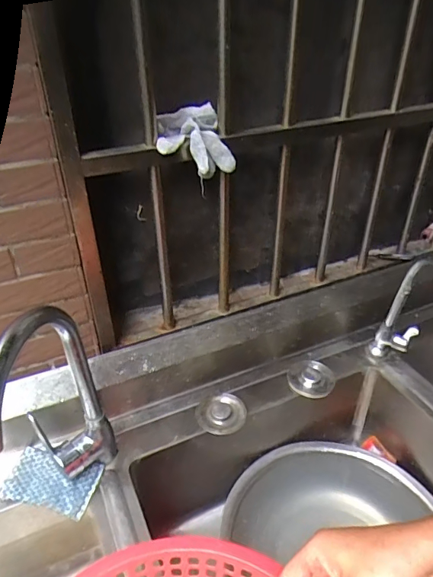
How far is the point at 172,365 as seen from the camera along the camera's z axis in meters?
0.708

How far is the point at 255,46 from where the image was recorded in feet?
1.963

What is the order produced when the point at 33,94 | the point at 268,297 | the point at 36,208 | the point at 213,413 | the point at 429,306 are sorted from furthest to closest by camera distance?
the point at 429,306
the point at 268,297
the point at 213,413
the point at 36,208
the point at 33,94

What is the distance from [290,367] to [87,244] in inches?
16.78

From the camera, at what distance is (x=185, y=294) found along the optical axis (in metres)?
0.822

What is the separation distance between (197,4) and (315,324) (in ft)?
1.775

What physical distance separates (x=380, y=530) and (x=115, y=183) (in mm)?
528

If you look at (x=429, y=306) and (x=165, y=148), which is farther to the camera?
(x=429, y=306)

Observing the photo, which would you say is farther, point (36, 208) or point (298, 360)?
point (298, 360)

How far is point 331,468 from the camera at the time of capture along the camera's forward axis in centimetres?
83.3

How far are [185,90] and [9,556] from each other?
0.751 metres

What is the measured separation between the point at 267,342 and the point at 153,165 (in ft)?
1.220

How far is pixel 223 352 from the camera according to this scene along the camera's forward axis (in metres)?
0.746

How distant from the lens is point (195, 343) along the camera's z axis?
2.383ft

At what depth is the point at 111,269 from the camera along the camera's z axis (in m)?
0.738

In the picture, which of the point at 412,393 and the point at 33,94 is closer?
the point at 33,94

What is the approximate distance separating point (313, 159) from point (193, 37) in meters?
0.278

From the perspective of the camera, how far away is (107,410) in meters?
0.710

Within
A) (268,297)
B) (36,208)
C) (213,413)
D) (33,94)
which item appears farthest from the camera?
(268,297)

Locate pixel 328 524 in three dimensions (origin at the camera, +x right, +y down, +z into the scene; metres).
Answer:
(0.208, 0.440, 0.807)

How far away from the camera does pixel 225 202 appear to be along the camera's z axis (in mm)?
648

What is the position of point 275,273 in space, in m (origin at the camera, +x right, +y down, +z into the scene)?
(0.108, -0.027, 0.791)

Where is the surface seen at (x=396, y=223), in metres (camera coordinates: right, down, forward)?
(0.407, -0.148, 0.982)
